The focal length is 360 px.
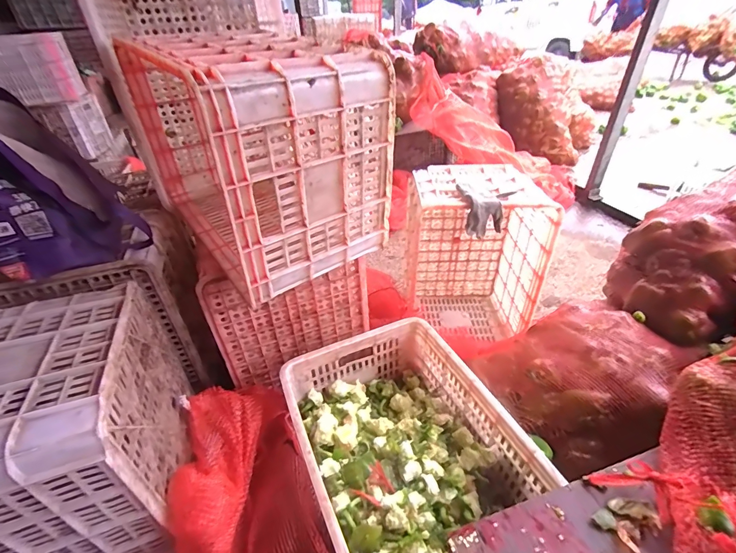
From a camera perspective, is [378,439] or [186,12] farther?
[186,12]

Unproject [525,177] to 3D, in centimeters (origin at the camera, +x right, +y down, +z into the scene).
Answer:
(43.9, -27.6, 101.9)

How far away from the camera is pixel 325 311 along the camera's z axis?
2.768ft

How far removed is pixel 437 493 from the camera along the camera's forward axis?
2.105 feet

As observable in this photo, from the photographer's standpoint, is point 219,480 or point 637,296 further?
point 637,296

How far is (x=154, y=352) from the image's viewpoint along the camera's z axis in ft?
2.213

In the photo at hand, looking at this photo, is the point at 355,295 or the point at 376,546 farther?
the point at 355,295

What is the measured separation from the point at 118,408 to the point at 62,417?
59 mm

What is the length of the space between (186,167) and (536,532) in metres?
0.977

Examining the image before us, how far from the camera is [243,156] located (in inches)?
18.02

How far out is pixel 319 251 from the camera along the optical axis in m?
0.618

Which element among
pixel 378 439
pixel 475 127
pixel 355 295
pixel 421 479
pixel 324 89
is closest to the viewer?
pixel 324 89

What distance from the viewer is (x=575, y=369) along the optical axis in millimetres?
734

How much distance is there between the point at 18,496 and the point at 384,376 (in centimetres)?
67.6

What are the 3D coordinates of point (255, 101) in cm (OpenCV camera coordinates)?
(-13.6, -21.0, 43.9)

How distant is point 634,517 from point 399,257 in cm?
124.2

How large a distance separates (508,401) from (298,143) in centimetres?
64.5

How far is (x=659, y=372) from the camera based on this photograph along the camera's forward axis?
2.200 ft

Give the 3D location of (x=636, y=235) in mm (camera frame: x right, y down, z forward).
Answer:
(619, -93, 840)

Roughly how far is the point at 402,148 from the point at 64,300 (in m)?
1.947

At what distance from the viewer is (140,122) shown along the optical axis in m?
0.785

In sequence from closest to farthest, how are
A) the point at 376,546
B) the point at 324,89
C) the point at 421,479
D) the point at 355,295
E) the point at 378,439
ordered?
the point at 324,89 < the point at 376,546 < the point at 421,479 < the point at 378,439 < the point at 355,295

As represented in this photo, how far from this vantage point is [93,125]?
2.068 m
